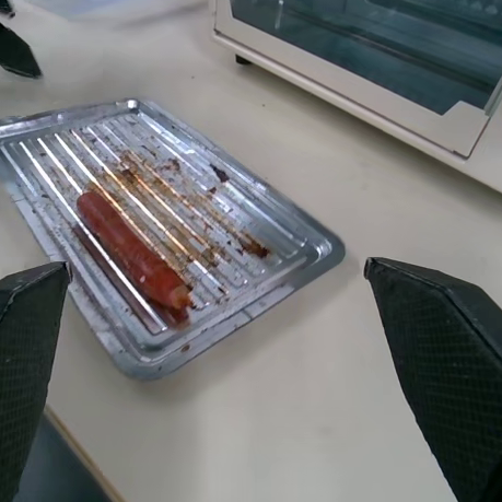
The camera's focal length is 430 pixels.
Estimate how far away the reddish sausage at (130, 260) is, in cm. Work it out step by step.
Actual size ≈ 1.9 cm
Endpoints: (121, 269), (148, 246)
Apparent size = √((148 − 121)² + (269 − 246)²) = 35 px
Distance from the camera = focal length × actual size / apparent size = 430 × 1.9 / 35 = 23.3 cm
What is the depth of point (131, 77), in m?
0.42
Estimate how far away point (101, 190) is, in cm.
29.6
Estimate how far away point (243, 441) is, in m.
0.19
